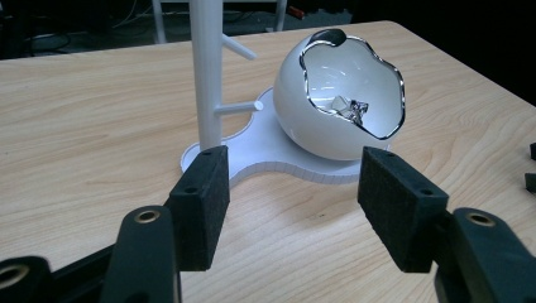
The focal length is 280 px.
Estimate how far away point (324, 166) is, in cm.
28.6
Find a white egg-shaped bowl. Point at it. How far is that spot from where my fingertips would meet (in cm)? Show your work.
Where the fingertips would meet: pixel (291, 169), depth ≈ 11.4 cm
White egg-shaped bowl: pixel (335, 76), depth ≈ 31.5 cm
Forward = object depth - fingertip depth = 31.5 - 11.4 = 20.1 cm
Right of the fingertips ≈ 6.8 cm
Down from the fingertips ≈ -9.4 cm
Straight-line distance = √(forward² + right² + down²) = √(20.1² + 6.8² + (-9.4)²) = 23.2 cm
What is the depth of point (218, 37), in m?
0.175
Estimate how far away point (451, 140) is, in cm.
36.8
